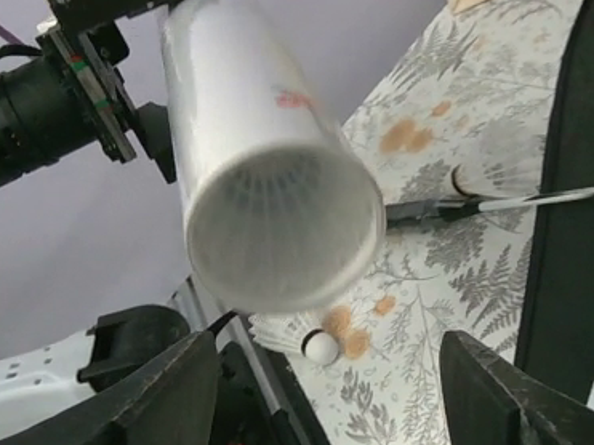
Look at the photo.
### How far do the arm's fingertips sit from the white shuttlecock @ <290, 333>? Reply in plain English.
Measured from the fingertips, the white shuttlecock @ <290, 333> is 389 millimetres away.

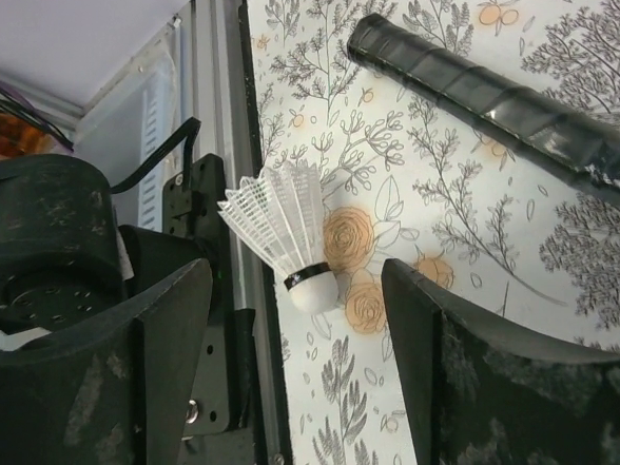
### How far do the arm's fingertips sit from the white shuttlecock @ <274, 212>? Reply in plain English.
Measured from the fingertips, the white shuttlecock @ <274, 212> is 70 millimetres away.

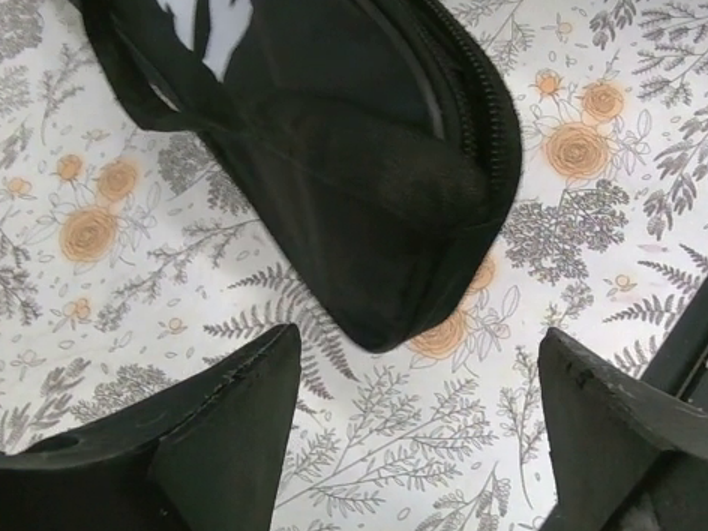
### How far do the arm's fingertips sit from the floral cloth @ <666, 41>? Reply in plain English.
Measured from the fingertips, the floral cloth @ <666, 41> is 349 millimetres away.

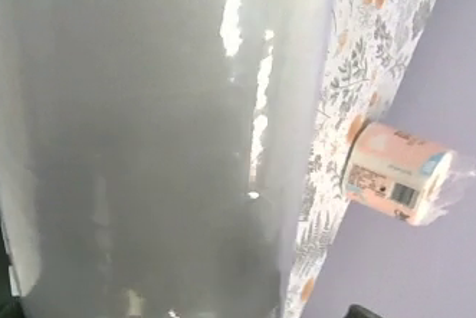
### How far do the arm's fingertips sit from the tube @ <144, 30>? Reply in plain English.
Measured from the fingertips, the tube @ <144, 30> is 85 millimetres away.

